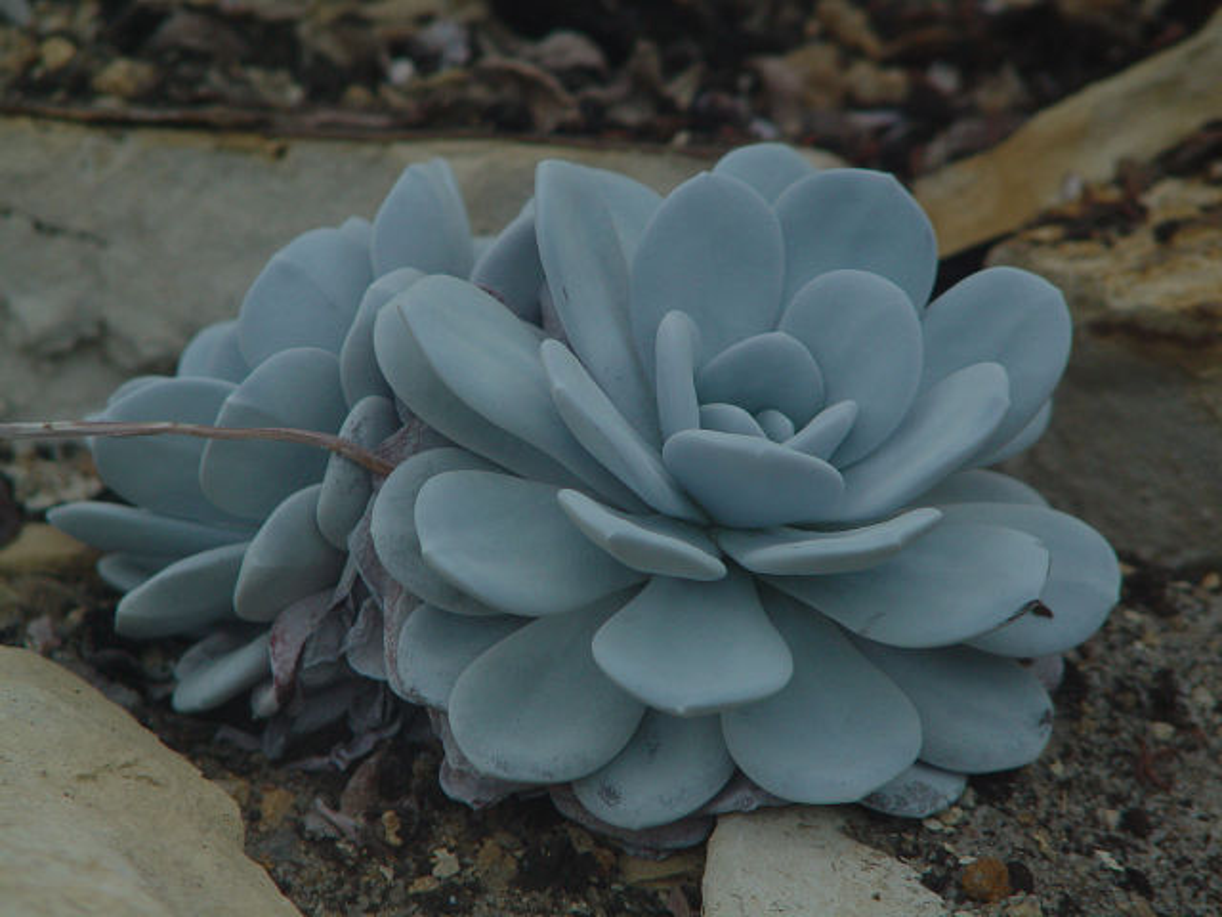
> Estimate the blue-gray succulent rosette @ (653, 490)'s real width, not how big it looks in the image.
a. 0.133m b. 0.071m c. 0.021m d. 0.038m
a
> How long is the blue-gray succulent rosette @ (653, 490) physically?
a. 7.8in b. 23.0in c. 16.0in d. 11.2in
a
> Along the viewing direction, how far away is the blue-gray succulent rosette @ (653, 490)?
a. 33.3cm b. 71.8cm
a
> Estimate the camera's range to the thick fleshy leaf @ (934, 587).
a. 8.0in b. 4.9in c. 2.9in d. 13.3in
d
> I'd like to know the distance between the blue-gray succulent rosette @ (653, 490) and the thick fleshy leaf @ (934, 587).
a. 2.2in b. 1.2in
a
